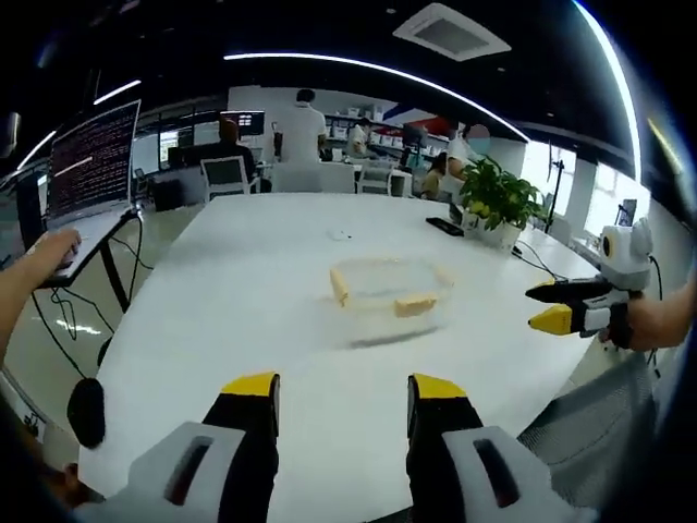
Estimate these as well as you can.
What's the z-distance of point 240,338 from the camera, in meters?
0.286
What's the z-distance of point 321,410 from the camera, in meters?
0.214
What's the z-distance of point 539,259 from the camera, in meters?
0.724
